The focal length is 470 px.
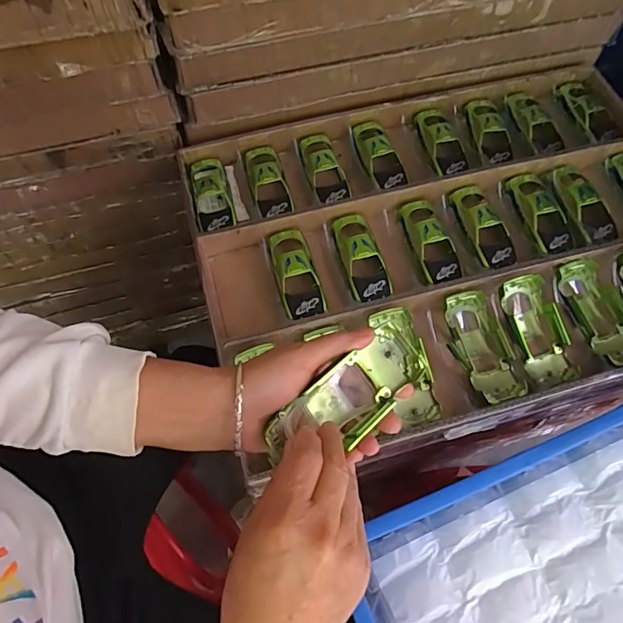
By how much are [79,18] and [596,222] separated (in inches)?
25.61

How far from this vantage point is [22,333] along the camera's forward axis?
317 mm

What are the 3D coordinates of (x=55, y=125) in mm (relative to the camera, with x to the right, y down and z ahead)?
(-316, -230, 575)

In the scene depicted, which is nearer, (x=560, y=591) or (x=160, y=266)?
(x=560, y=591)

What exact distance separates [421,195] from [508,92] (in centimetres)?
24.9

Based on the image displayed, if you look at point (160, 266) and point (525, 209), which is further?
point (160, 266)

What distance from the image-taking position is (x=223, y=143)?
64.7 centimetres

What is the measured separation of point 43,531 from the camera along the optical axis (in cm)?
33.5

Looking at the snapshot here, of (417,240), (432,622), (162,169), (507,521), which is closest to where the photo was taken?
(432,622)

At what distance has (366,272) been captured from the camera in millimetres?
582

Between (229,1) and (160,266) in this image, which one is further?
(160,266)

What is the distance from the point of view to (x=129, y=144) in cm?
63.2

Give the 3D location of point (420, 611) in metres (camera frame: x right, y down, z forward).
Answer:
(0.100, 0.274, 0.426)

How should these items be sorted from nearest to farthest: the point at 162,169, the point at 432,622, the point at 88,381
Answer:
the point at 88,381 < the point at 432,622 < the point at 162,169

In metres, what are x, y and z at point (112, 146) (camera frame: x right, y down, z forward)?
(-0.268, -0.221, 0.628)

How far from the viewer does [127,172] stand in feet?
2.208

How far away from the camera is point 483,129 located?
2.230ft

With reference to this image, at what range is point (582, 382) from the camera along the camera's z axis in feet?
1.638

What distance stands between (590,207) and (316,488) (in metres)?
0.561

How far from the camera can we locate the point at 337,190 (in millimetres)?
645

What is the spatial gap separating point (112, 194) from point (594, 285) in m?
0.685

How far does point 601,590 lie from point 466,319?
0.978 ft

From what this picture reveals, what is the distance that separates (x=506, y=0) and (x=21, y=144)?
652 millimetres
